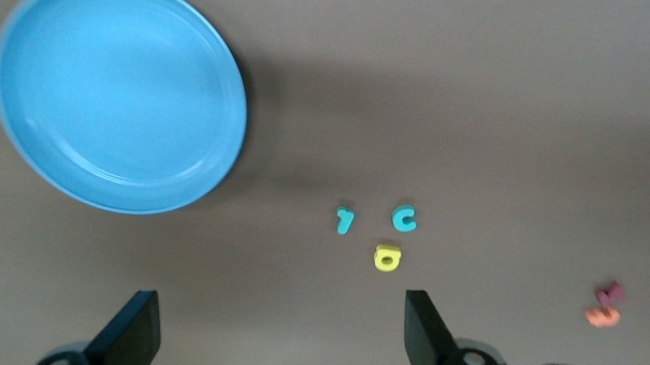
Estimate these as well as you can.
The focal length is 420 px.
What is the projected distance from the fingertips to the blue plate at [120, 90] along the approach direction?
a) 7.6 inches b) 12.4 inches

a

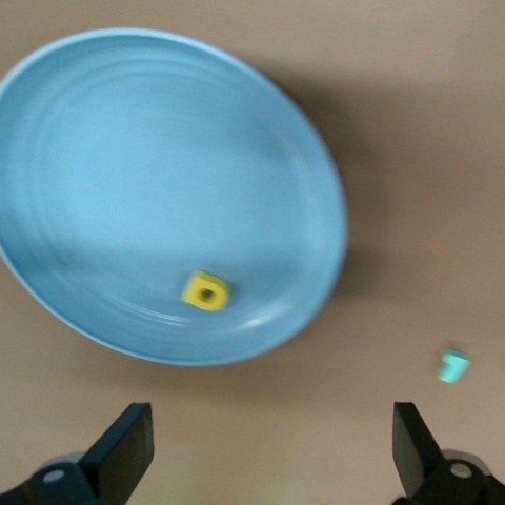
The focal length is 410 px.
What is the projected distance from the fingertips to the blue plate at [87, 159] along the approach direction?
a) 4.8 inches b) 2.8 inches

b

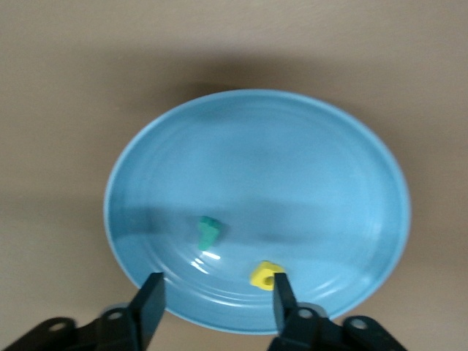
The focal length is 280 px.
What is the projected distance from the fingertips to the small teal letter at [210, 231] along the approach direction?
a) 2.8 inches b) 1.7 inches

b

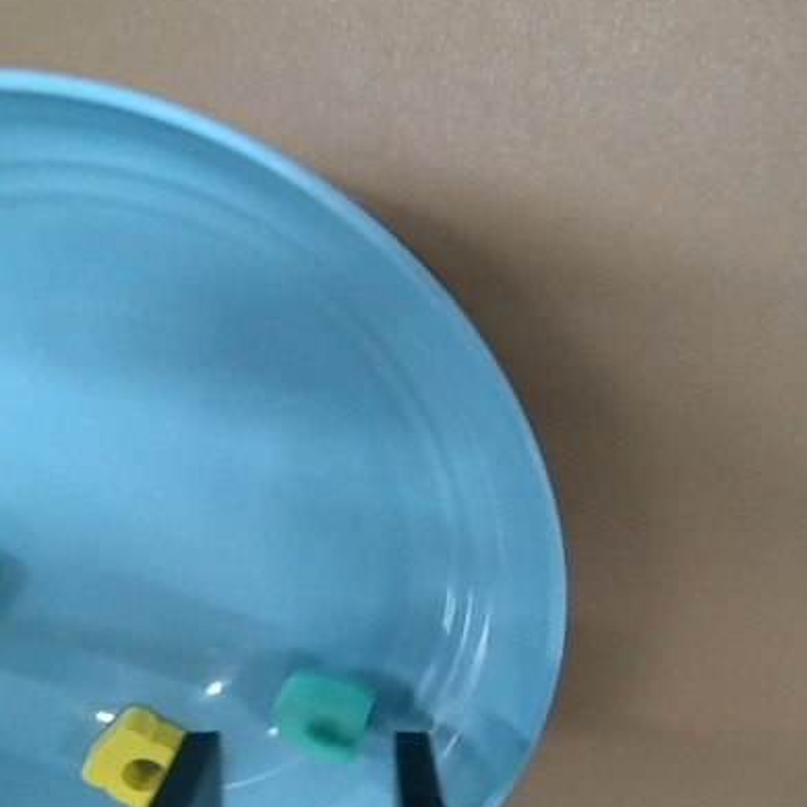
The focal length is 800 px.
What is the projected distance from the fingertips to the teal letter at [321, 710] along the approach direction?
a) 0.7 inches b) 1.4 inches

a

